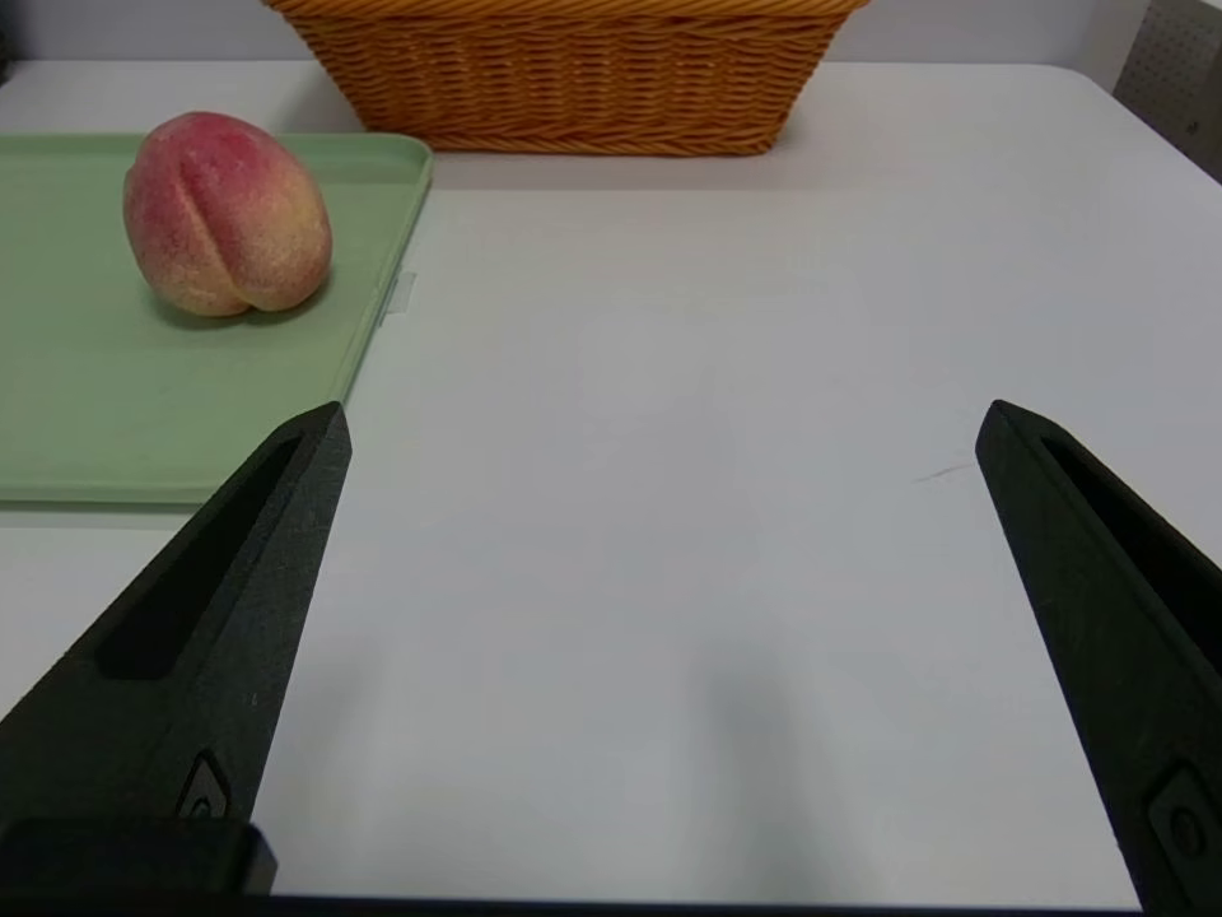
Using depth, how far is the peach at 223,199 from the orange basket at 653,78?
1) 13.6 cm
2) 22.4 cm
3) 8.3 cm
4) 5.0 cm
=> 2
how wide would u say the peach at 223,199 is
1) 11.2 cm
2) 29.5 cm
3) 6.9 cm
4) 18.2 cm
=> 3
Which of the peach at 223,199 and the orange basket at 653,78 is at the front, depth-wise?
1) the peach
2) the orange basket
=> 1
